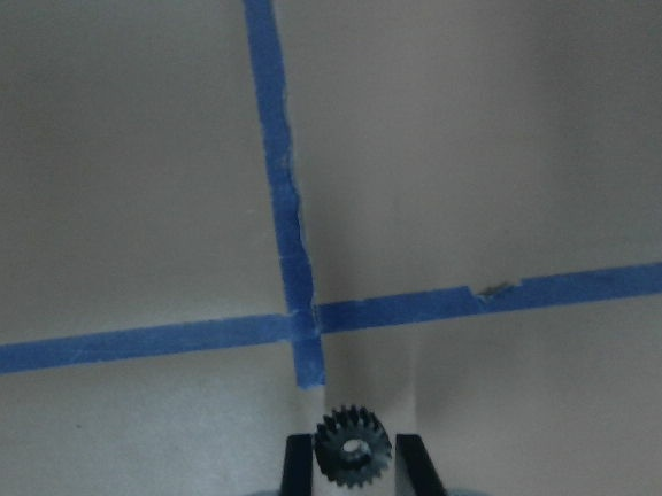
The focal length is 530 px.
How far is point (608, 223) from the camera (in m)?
0.168
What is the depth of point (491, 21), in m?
0.162
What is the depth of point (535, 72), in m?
0.163
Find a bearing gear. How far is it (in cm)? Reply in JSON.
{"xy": [351, 441], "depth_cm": 17.5}
